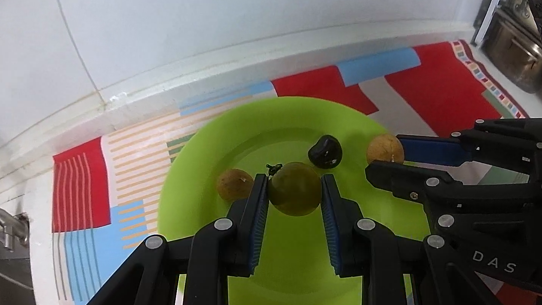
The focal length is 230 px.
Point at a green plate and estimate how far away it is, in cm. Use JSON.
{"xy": [293, 303], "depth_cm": 12.4}
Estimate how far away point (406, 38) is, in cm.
32.1
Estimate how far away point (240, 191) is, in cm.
16.4
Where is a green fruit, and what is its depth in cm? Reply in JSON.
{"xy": [295, 188], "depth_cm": 10.4}
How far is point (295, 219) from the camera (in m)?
0.17
